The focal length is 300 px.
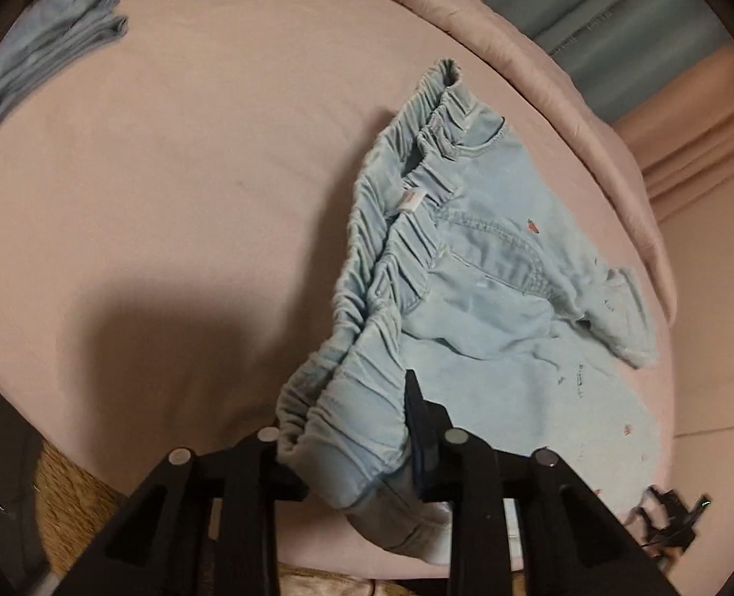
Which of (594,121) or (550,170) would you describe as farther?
(594,121)

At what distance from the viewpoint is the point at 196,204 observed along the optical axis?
0.111 m

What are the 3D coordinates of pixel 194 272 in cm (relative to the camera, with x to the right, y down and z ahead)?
(-6.8, -1.0, 10.5)

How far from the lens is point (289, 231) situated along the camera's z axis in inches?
5.05

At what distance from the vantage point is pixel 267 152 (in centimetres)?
13.4

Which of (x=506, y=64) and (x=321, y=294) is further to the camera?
(x=506, y=64)

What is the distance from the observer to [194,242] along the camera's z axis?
0.108 metres

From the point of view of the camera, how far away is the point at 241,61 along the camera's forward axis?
0.486 ft

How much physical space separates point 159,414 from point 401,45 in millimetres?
398

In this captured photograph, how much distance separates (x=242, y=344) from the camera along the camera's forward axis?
10.7 centimetres

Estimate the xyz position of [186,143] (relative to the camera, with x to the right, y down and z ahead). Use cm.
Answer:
(-8.9, -7.6, 11.5)

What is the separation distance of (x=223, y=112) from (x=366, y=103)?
0.101 m

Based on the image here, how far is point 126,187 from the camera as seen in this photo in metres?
0.097

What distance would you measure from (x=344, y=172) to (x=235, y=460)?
14.2 cm

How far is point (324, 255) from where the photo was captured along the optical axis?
0.134 meters

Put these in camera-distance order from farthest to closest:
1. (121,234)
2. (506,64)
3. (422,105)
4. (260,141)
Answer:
(506,64) → (422,105) → (260,141) → (121,234)

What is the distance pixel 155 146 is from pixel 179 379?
0.111m

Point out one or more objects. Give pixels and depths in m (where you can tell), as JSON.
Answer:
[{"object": "rolled pink blanket", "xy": [586, 114]}, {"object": "pink bed", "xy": [169, 178], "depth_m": 0.107}]
